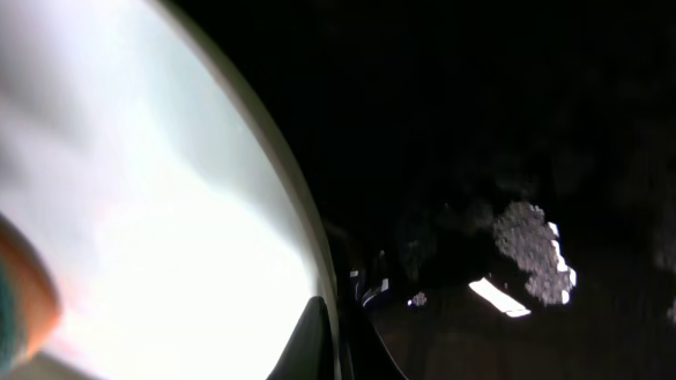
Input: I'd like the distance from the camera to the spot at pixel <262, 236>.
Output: 9.8 cm.
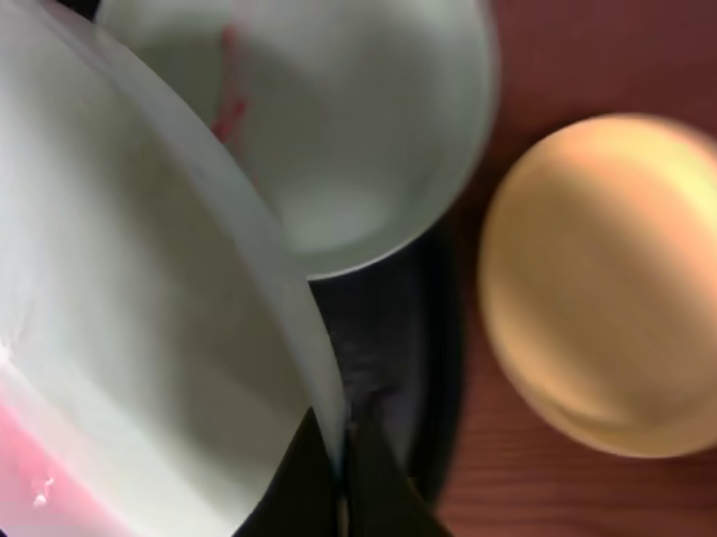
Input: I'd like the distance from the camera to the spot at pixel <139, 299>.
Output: 11.7 cm.
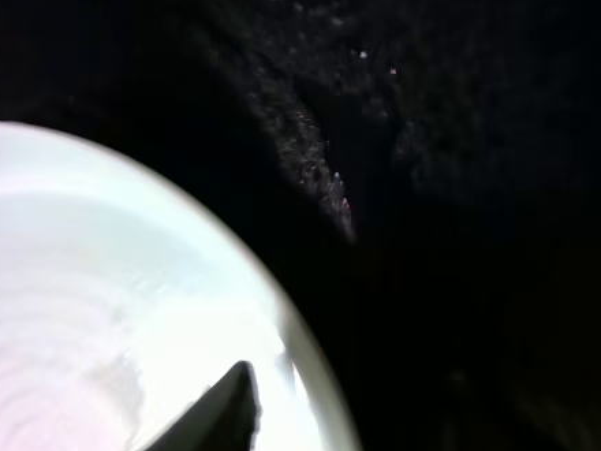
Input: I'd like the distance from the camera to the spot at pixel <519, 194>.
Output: 9.4 cm.
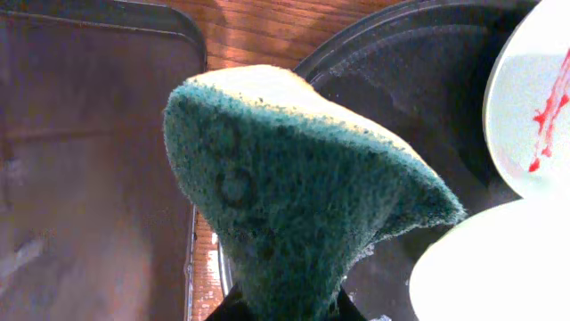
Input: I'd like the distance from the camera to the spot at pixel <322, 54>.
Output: 19.7 cm.
